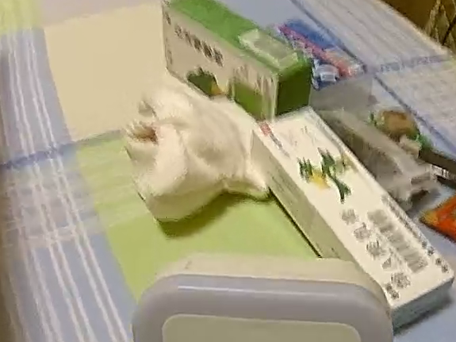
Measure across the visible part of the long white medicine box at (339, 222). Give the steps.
Real span ~ 4.5 cm
Endpoints: (314, 246), (381, 186)
Apparent span = sqrt((381 - 314)**2 + (246 - 186)**2) = 90 px
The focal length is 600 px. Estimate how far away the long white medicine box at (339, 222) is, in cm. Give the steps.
Depth = focal length * real span / apparent span = 600 * 4.5 / 90 = 30.0 cm
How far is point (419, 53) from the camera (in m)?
0.458
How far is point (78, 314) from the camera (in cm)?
27.1
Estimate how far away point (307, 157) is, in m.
0.302
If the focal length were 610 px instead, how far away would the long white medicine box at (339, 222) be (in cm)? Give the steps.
Depth = focal length * real span / apparent span = 610 * 4.5 / 90 = 30.5 cm
